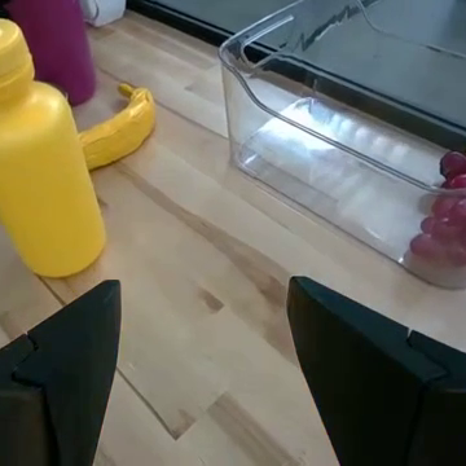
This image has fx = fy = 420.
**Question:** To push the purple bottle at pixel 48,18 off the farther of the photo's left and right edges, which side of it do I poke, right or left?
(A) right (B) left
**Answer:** (B)

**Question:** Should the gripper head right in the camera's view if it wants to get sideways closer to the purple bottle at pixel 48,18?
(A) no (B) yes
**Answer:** (A)

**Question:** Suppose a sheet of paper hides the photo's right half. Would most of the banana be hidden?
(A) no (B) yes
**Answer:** (A)

